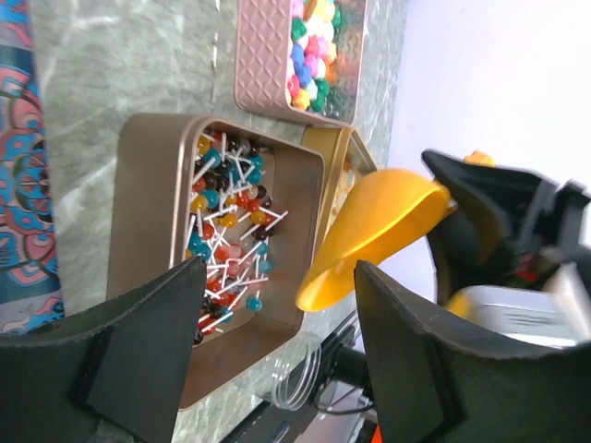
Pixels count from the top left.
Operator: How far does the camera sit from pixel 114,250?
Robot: ~0.22 meters
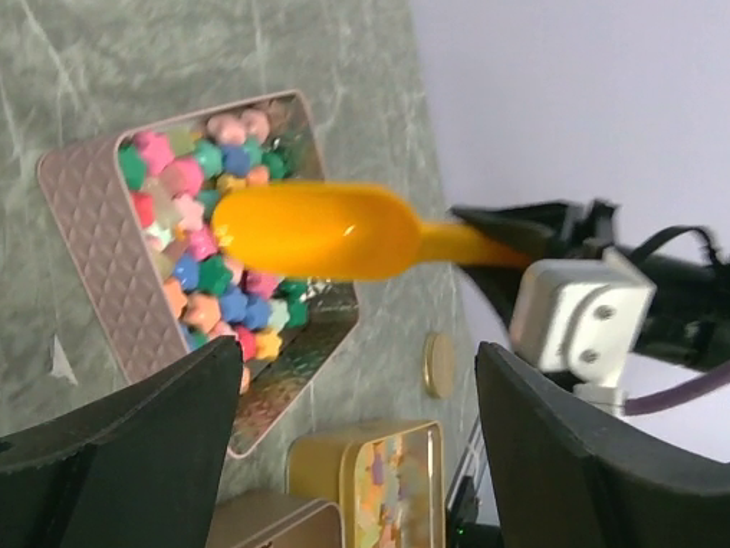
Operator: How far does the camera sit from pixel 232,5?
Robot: ~0.39 meters
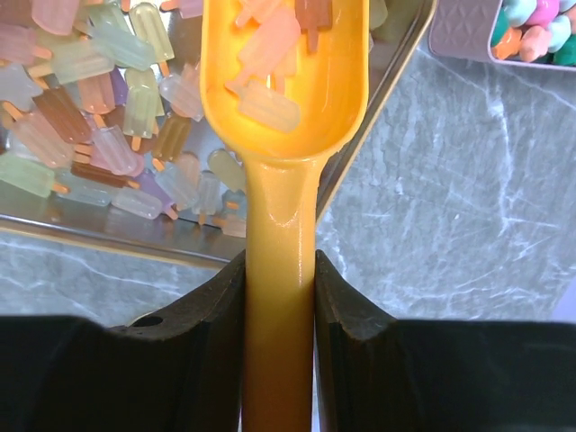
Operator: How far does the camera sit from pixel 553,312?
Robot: ~0.52 meters
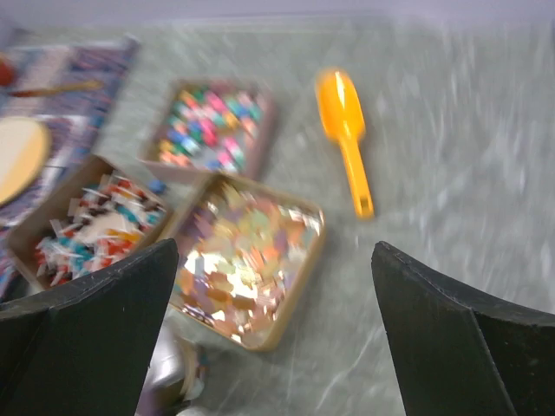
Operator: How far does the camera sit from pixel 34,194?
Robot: ~0.58 meters
